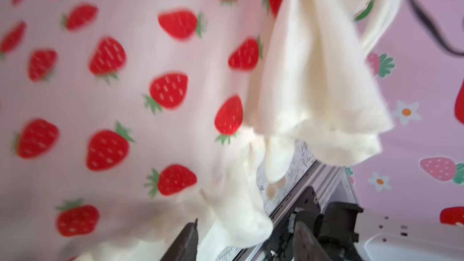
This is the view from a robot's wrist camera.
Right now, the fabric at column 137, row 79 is 93 millimeters from the gripper tips.
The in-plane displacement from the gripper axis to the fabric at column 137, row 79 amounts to 62 millimeters left and 52 millimeters up.
